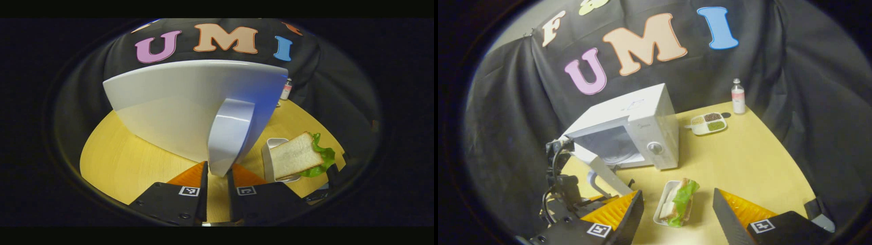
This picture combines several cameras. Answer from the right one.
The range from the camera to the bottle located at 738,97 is 531 mm.
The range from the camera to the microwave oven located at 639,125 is 378 mm.
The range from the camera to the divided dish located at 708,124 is 592 mm.
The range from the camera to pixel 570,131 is 495 mm.
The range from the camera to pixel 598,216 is 83 mm.
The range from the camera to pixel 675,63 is 635 mm.
